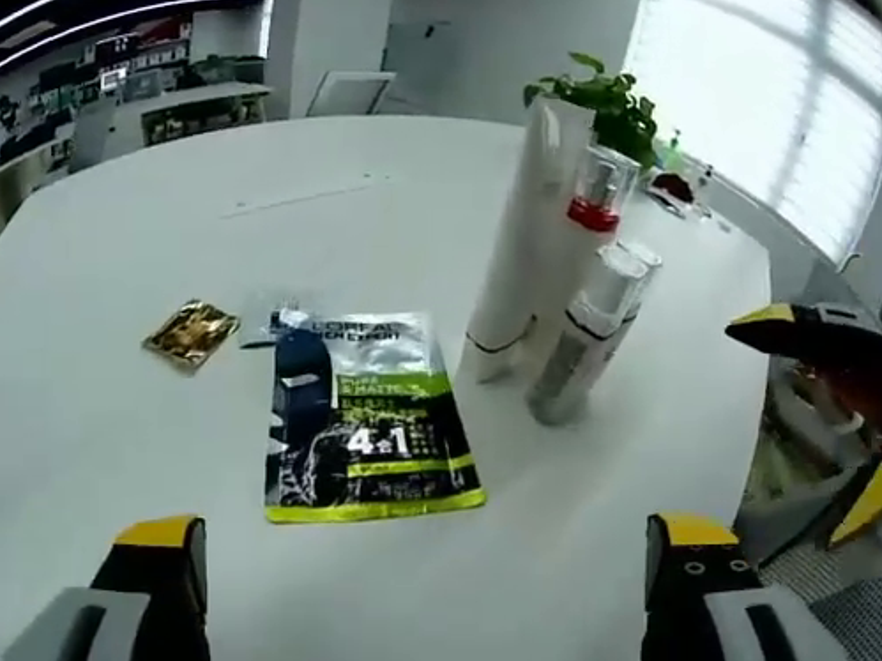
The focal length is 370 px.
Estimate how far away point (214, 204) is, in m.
0.41
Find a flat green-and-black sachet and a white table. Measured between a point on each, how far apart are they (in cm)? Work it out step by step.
Flat green-and-black sachet: pixel (368, 414), depth: about 22.3 cm
White table: pixel (119, 283), depth: about 27.5 cm
Difference in the image plane: about 29.2 cm
Depth difference = 27.5 - 22.3 = 5.2 cm
Straight-line distance = sqrt(difference in the image plane^2 + depth difference^2) = sqrt(29.2^2 + 5.2^2) = 29.7 cm
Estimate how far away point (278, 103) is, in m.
2.26
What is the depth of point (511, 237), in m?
0.18
